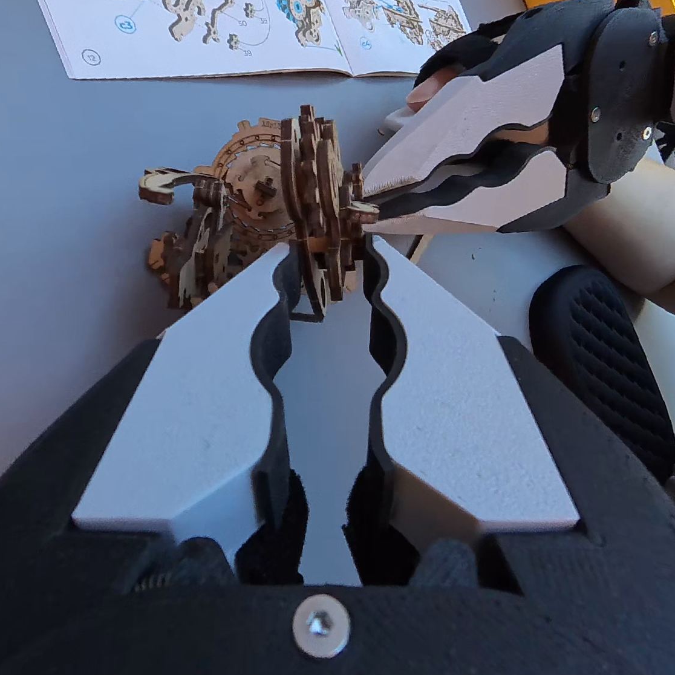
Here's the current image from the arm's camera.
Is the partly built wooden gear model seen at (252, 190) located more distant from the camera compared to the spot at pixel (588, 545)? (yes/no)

yes

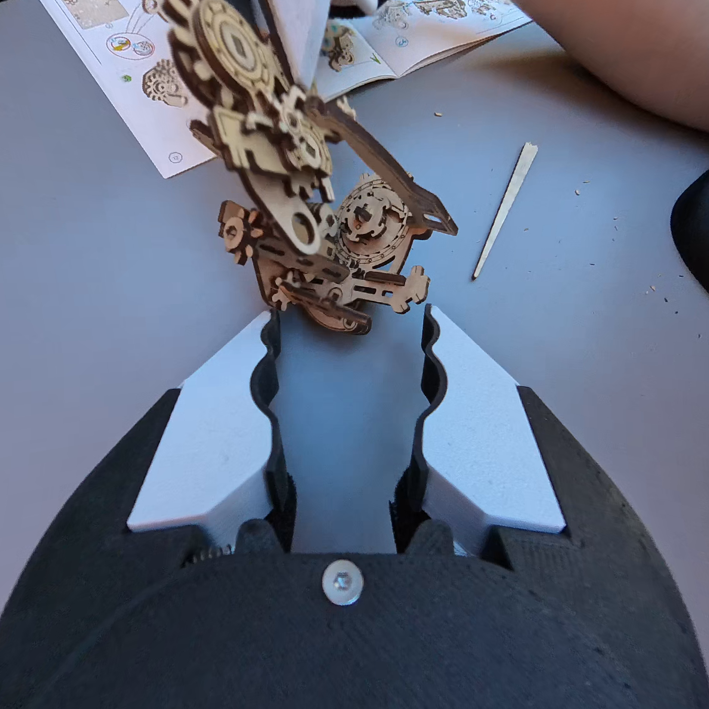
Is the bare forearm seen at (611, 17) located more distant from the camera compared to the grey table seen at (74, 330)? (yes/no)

yes

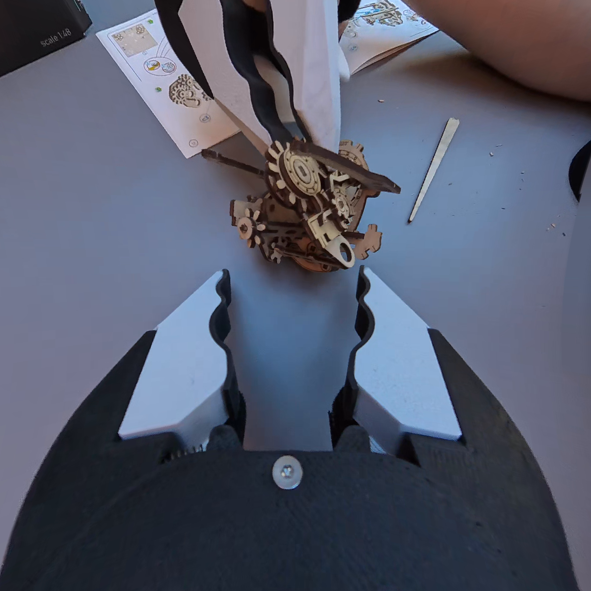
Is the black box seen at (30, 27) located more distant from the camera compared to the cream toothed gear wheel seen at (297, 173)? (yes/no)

yes

